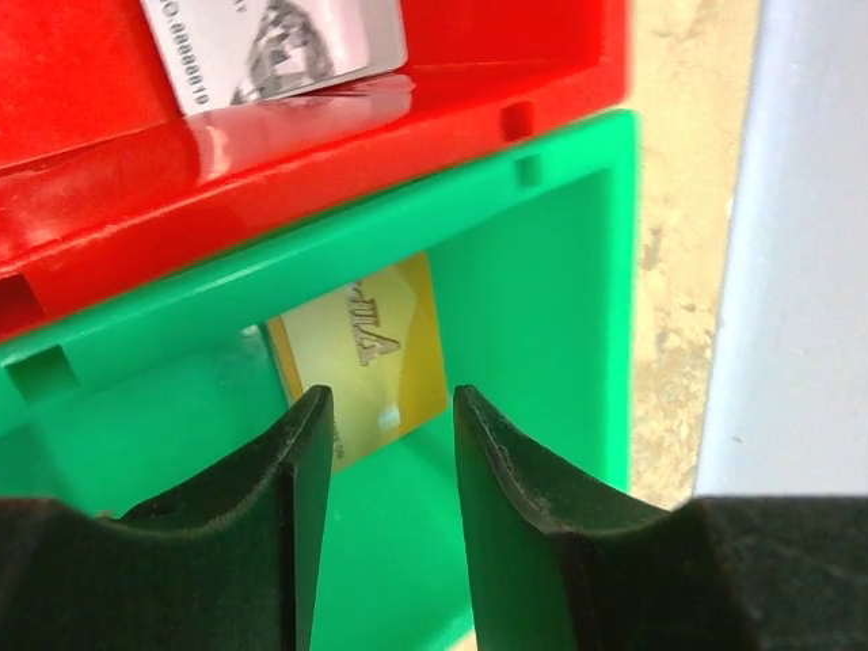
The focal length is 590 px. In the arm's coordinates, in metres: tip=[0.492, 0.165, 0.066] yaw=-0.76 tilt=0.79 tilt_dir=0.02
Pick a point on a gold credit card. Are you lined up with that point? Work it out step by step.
Gold credit card: pixel (357, 338)
Going straight down, the gripper lands at: (309, 341)
Error right in the image ≈ 0.018 m
Error up in the image ≈ -0.003 m
Image right, in the arm's axes = (cos(yaw), sin(yaw)) = (cos(-0.76), sin(-0.76)) = (0.725, -0.689)
Image up, in the arm's axes = (-sin(yaw), cos(yaw)) = (0.689, 0.725)
Move = error right * image right + error up * image up = 0.018 * (0.725, -0.689) + (-0.003) * (0.689, 0.725) = (0.011, -0.015) m
Goal = tip + move = (0.492, 0.165) + (0.011, -0.015) = (0.503, 0.150) m
Length of the move = sqrt(0.011^2 + (-0.015)^2) = 0.019 m
Lined up (within 0.02 m)? 0.019 < 0.02, so yes
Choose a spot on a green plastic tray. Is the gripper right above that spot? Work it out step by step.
Green plastic tray: pixel (525, 261)
Going straight down, the gripper lands at: (309, 341)
Error right in the image ≈ 0.042 m
Error up in the image ≈ 0.029 m
Image right, in the arm's axes = (cos(yaw), sin(yaw)) = (cos(-0.76), sin(-0.76)) = (0.725, -0.689)
Image up, in the arm's axes = (-sin(yaw), cos(yaw)) = (0.689, 0.725)
Move = error right * image right + error up * image up = 0.042 * (0.725, -0.689) + 0.029 * (0.689, 0.725) = (0.050, -0.008) m
Goal = tip + move = (0.492, 0.165) + (0.050, -0.008) = (0.542, 0.157) m
Length of the move = sqrt(0.050^2 + (-0.008)^2) = 0.051 m
Lined up (within 0.02 m)? 0.051 >= 0.02, so no
